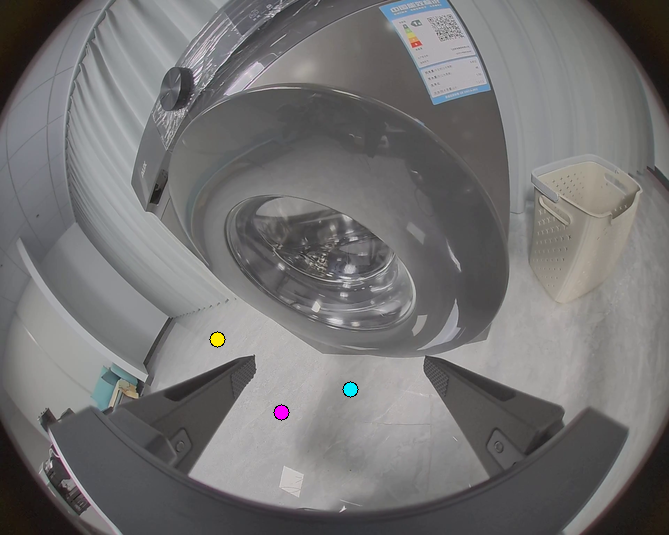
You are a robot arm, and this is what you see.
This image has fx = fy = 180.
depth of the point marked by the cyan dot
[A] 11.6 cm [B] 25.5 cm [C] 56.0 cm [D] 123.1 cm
C
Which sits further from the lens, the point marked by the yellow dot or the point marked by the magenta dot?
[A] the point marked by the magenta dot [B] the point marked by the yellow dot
B
